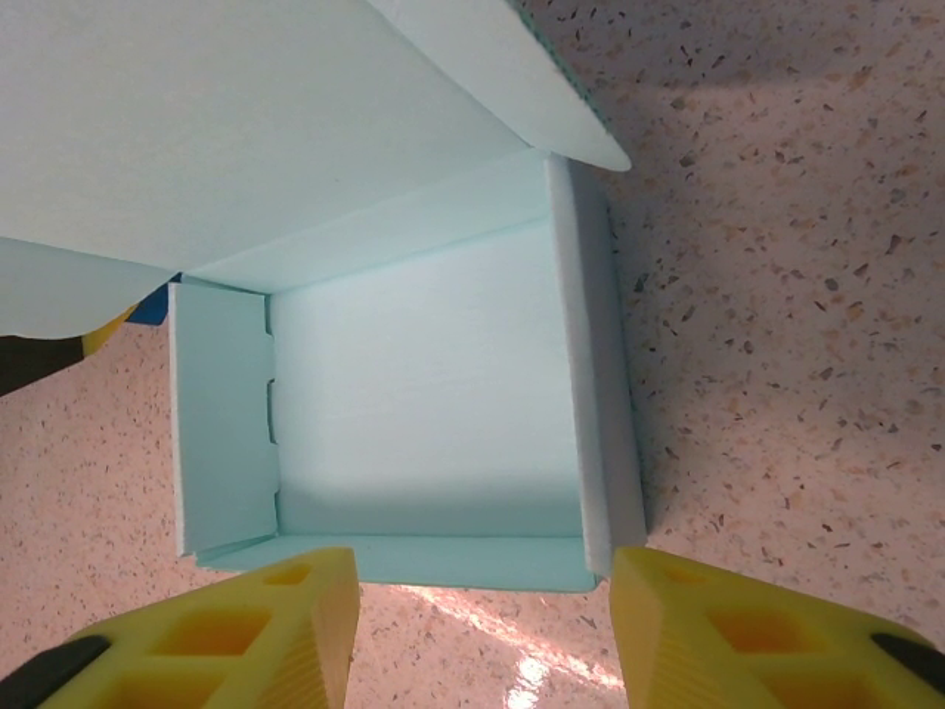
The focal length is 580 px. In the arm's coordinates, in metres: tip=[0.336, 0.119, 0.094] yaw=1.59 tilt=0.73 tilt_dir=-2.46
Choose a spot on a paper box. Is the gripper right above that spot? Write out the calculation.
Paper box: at (421, 399)
Going straight down, the gripper lands at: (572, 529)
Error right in the image ≈ -0.068 m
Error up in the image ≈ 0.031 m
Image right, in the arm's axes = (cos(yaw), sin(yaw)) = (cos(1.59), sin(1.59)) = (-0.019, 1.000)
Image up, in the arm's axes = (-sin(yaw), cos(yaw)) = (-1.000, -0.019)
Move = error right * image right + error up * image up = -0.068 * (-0.019, 1.000) + 0.031 * (-1.000, -0.019) = (-0.030, -0.069) m
Target = tip + move = (0.336, 0.119) + (-0.030, -0.069) = (0.306, 0.050) m
Length of the move = sqrt((-0.030)^2 + (-0.069)^2) = 0.075 m
Lined up (within 0.02 m)? 0.075 >= 0.02, so no
